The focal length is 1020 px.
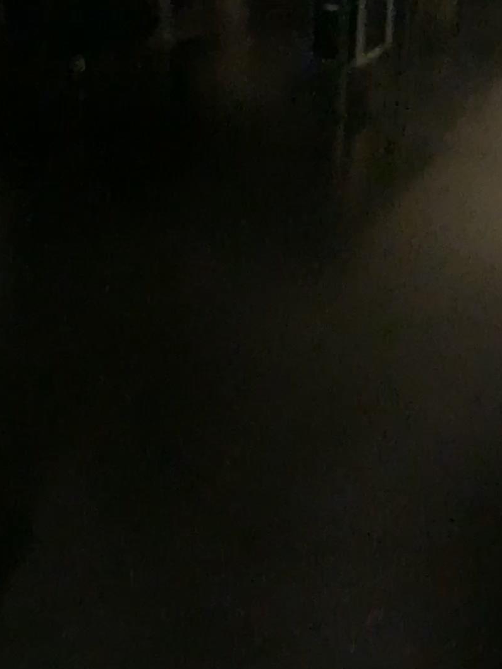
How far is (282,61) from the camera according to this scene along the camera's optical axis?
15.6ft

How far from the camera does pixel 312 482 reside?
214 centimetres

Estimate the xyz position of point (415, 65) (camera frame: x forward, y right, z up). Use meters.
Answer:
(4.65, 0.76, 1.24)

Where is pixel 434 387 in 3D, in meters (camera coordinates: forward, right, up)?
(2.44, 0.43, -0.13)

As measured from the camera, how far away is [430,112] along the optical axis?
4.11m

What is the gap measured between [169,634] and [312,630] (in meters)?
0.25

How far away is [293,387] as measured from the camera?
244 cm

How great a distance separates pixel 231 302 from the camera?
9.20 feet

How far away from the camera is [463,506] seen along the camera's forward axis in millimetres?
2074

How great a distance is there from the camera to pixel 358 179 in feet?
11.6

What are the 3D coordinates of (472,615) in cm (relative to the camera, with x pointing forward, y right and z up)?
(183, 39, -49)

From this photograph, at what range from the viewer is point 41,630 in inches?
70.4

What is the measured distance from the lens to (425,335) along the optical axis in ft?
8.68
